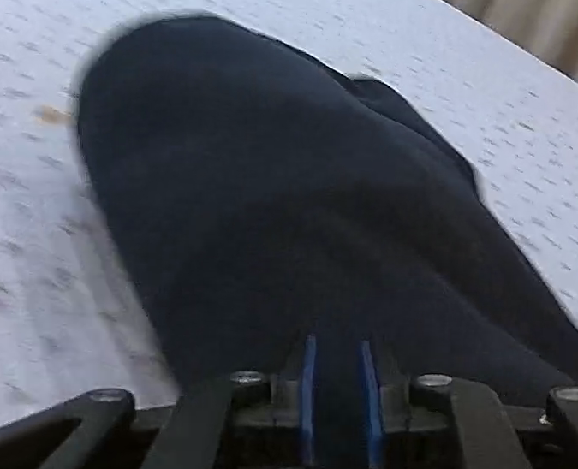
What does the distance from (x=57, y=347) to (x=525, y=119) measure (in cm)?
69.2

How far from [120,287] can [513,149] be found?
50.4cm

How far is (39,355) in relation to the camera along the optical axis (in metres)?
0.248

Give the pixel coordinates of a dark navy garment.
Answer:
(271, 187)

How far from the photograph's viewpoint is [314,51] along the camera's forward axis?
72.3 cm

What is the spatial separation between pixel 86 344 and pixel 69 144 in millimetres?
170

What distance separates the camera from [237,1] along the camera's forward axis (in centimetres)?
81.5

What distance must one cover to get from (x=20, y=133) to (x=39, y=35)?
0.603 ft

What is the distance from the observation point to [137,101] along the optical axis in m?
0.253

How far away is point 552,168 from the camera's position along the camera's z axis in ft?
2.169

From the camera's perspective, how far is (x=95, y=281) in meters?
0.296

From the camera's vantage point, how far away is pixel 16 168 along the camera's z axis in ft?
1.144

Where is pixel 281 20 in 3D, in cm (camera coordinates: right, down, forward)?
(-1.3, -27.2, 79.0)

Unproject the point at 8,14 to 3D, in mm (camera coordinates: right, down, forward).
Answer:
(-267, -200, 536)

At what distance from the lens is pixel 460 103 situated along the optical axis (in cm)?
74.6
